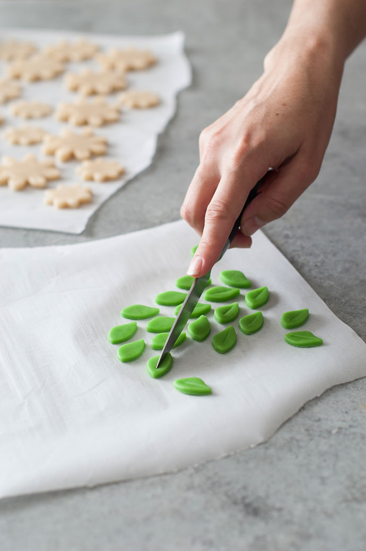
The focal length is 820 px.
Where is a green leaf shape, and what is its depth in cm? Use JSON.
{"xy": [192, 386], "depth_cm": 49.5}
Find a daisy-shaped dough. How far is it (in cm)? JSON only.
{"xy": [75, 145], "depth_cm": 71.8}
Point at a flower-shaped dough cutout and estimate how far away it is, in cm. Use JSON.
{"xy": [88, 112], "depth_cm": 76.9}
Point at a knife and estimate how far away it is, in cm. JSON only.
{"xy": [199, 287], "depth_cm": 52.7}
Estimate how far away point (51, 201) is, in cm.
65.4
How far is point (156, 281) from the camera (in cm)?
57.3
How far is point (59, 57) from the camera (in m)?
0.88
